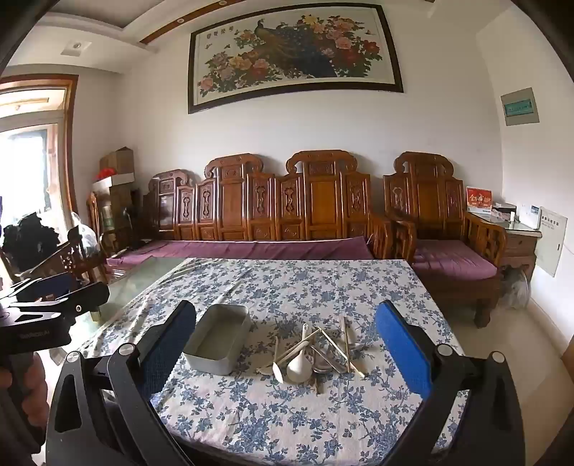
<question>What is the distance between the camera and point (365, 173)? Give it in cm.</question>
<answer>150.7 cm or so.</answer>
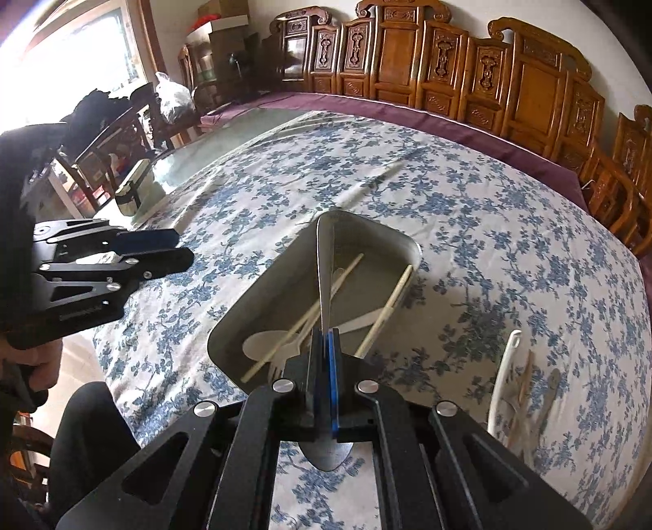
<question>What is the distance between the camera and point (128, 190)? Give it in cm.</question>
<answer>40.7 cm or so.</answer>
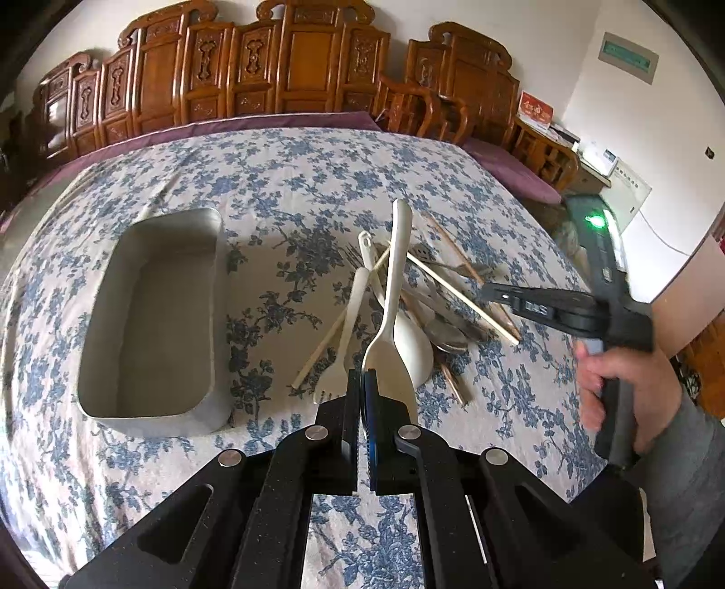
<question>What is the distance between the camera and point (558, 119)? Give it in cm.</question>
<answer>123.8 cm or so.</answer>
